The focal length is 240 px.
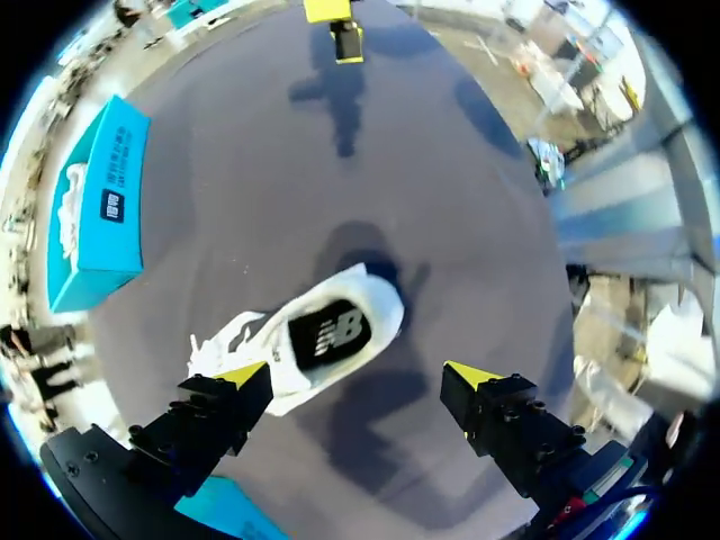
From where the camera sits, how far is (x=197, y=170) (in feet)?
0.917

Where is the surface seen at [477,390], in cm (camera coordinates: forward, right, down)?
(7.0, 4.2, 4.1)

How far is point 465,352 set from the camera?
0.885 feet

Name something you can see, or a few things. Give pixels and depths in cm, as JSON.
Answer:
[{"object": "shoe", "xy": [322, 338], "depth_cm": 23.7}]

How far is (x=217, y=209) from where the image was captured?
0.910 feet

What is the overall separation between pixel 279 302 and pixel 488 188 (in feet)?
1.020

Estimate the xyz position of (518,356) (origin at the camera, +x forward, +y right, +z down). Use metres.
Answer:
(0.268, 0.227, 0.114)

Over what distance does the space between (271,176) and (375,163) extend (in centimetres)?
13.5

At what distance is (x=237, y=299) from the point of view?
0.274 metres

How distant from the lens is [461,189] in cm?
27.4

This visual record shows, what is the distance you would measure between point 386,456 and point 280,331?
0.251m

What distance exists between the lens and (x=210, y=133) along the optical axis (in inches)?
11.04

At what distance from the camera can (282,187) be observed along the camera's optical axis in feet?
0.908

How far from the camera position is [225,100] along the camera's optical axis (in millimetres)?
282

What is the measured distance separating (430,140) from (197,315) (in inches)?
15.82
